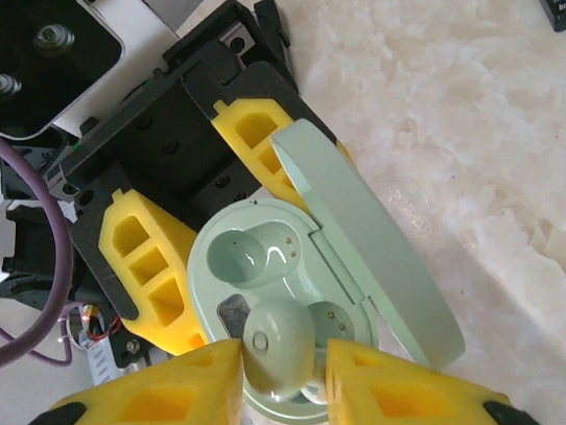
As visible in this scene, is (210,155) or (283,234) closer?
(283,234)

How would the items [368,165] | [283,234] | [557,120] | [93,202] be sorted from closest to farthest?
1. [283,234]
2. [93,202]
3. [557,120]
4. [368,165]

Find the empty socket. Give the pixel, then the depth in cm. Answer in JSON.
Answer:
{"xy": [242, 257], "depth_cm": 11.4}

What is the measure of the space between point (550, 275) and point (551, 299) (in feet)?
0.05

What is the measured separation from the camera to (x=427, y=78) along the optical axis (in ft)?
1.16

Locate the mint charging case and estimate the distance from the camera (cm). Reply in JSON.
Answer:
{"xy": [215, 296], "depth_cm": 10.8}

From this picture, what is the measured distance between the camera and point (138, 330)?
118 millimetres

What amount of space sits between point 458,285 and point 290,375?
9.72 inches

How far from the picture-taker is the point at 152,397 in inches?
2.81

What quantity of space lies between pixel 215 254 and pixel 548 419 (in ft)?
0.84

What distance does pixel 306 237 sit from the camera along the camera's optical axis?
106mm

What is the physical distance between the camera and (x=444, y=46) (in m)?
0.35

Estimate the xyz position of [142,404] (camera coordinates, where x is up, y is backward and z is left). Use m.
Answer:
(-0.033, -0.070, 0.024)

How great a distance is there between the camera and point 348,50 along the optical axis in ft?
1.33

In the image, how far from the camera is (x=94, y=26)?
3.89 inches

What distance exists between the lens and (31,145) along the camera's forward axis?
0.688ft

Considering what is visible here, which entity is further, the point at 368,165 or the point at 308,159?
the point at 368,165

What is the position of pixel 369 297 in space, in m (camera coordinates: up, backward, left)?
(-0.020, -0.097, -0.020)

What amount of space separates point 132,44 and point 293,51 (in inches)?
13.32
